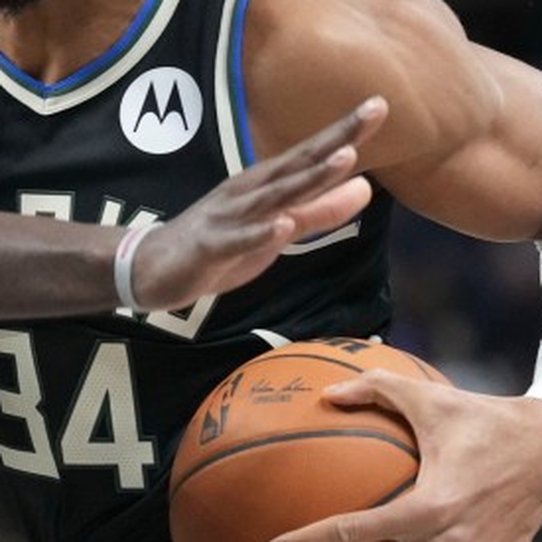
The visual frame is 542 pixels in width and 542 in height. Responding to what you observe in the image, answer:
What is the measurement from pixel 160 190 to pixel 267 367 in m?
0.33

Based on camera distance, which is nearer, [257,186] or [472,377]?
[257,186]

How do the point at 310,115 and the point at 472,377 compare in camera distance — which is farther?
the point at 472,377

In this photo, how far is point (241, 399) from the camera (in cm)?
305

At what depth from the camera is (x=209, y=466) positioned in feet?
9.88

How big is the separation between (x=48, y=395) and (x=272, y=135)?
53 cm

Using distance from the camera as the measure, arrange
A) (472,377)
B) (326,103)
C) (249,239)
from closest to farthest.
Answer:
(249,239) < (326,103) < (472,377)

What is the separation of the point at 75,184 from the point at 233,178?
0.60m

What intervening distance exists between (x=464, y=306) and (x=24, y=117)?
7.80m

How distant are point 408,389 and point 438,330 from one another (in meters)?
7.70

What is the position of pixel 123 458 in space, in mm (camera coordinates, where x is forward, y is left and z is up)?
(3299, 226, -286)

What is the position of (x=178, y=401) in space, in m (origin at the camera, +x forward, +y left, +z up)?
(3.30, 0.14, -0.20)

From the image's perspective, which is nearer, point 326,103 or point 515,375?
point 326,103

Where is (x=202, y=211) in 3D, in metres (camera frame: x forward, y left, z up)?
(2.69, 0.09, 0.07)

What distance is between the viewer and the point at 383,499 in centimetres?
296

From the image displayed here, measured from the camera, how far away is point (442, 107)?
3.22 metres

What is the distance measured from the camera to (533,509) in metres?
3.13

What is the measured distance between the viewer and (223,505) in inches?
117

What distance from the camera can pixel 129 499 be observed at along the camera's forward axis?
130 inches

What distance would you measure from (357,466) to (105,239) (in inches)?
19.3

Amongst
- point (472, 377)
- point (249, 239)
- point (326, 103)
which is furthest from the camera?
point (472, 377)

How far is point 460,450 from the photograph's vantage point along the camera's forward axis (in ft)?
9.94

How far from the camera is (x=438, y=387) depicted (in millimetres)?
3063
